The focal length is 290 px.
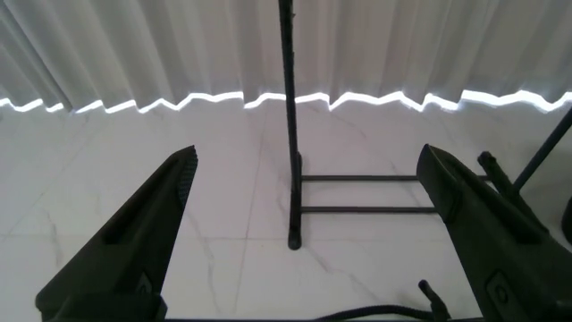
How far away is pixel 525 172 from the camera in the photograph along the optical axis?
0.873 m

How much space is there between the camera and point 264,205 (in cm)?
99.5

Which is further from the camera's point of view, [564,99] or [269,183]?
[564,99]

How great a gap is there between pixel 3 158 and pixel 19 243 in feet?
1.750

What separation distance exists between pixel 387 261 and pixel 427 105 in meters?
0.891

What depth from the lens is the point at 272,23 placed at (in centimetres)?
124.5

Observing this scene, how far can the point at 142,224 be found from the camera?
0.468 ft

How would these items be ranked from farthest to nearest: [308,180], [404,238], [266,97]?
[266,97], [308,180], [404,238]

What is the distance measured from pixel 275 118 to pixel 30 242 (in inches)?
40.23

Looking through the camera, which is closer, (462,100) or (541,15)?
(541,15)

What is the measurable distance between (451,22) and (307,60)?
61.1cm

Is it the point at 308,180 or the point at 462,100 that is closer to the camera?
the point at 308,180

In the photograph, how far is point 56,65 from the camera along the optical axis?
1.362m

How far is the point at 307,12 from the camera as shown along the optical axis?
1204mm

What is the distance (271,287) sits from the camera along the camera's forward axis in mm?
782

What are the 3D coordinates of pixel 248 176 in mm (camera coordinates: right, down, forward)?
(-140, 61, 1099)

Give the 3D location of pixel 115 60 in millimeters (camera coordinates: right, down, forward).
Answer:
(-798, -472, 1349)

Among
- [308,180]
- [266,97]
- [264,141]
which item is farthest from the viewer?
[266,97]

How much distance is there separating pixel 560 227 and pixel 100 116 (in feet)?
6.261

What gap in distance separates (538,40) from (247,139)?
51.74 inches

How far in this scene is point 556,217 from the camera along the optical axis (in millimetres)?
905

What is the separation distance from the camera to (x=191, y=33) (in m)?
1.285

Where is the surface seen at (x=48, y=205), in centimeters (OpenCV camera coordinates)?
(-87.3, 16.6, 105.3)
